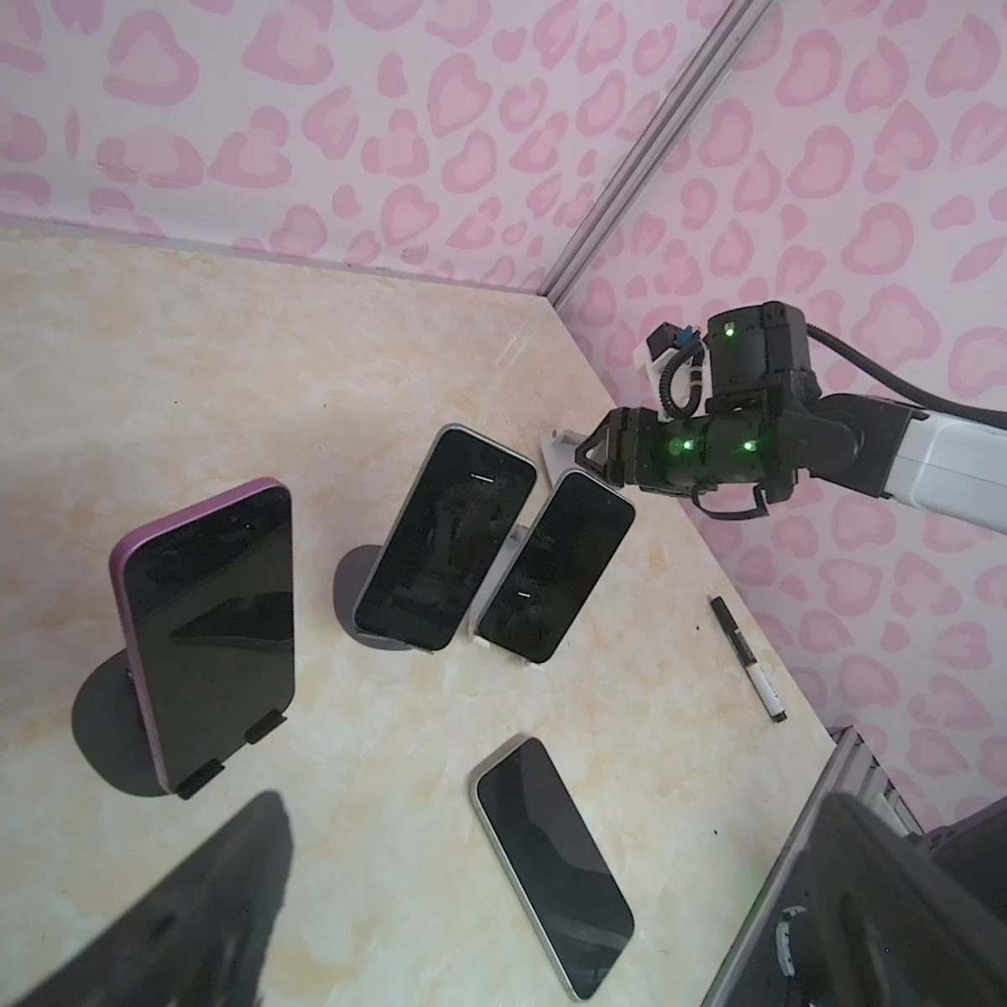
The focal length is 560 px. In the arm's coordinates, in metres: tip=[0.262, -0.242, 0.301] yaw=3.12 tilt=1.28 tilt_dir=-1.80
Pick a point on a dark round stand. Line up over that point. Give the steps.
Dark round stand: pixel (106, 724)
Going straight down, the gripper lands at: (197, 989)
Gap right in the image ~ -0.084 m
Gap up in the image ~ 0.100 m
Image right, in the arm's axes = (cos(yaw), sin(yaw)) = (cos(3.12), sin(3.12)) = (-1.000, 0.022)
Image up, in the arm's axes = (-sin(yaw), cos(yaw)) = (-0.022, -1.000)
Move = gap right * image right + gap up * image up = -0.084 * (-1.000, 0.022) + 0.100 * (-0.022, -1.000) = (0.082, -0.102) m
New position = tip + move = (0.262, -0.242) + (0.082, -0.102) = (0.344, -0.344) m
Distance to move = sqrt(0.082**2 + (-0.102)**2) = 0.131 m
Lined up before the move (within 0.02 m)? 0.131 >= 0.02, so no
